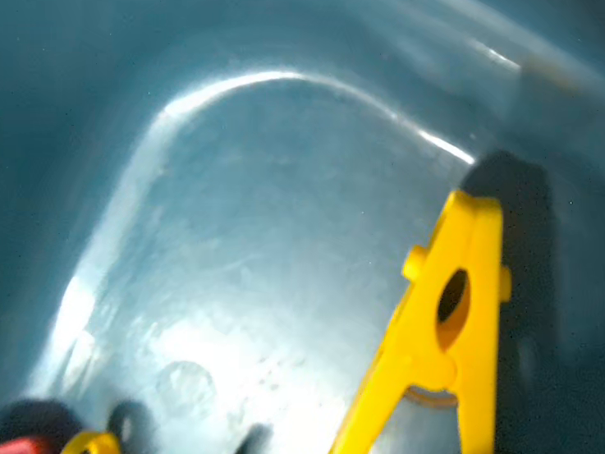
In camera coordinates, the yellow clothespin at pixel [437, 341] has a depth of 8cm.
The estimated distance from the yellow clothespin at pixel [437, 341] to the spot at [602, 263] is 3cm.
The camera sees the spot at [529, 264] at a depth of 9cm.
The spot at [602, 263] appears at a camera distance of 8cm.
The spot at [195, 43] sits 10cm from the camera.
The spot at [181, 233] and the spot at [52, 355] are 3cm apart.
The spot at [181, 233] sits 11cm from the camera.
